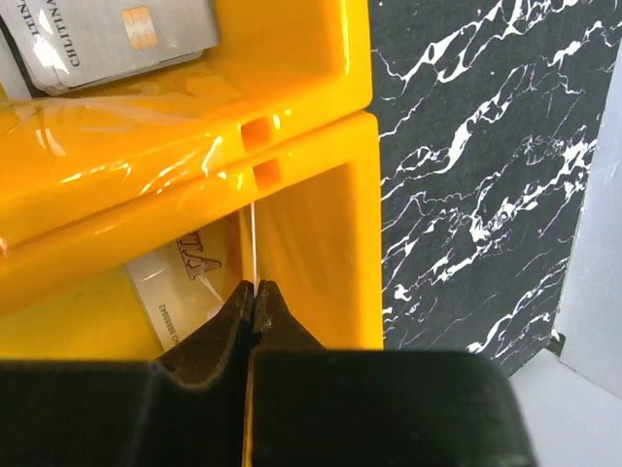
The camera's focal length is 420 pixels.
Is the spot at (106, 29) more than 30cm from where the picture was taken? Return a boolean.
False
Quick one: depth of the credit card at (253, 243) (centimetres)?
Roughly 17.6cm.
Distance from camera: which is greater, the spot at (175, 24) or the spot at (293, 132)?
The spot at (175, 24).
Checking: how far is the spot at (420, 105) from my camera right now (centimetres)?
Roughly 23.2cm.
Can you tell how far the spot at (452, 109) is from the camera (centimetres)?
Roughly 24.9cm.
